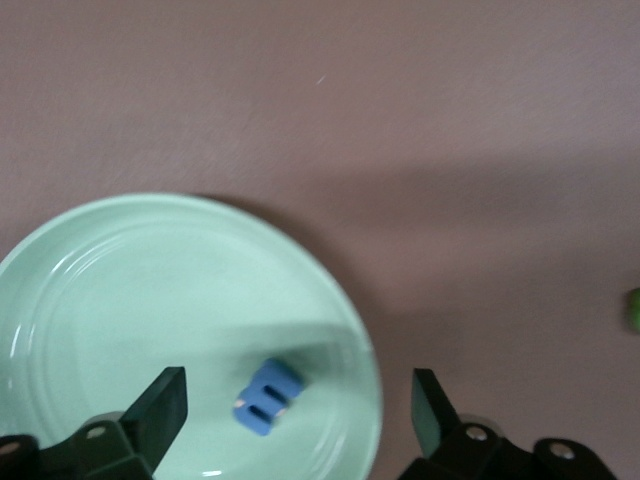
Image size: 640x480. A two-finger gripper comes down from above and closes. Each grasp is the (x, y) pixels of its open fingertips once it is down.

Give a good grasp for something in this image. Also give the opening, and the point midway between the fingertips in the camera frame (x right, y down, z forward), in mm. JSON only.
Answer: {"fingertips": [[230, 369], [303, 417]], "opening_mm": 46, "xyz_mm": [-29, 78, 201]}

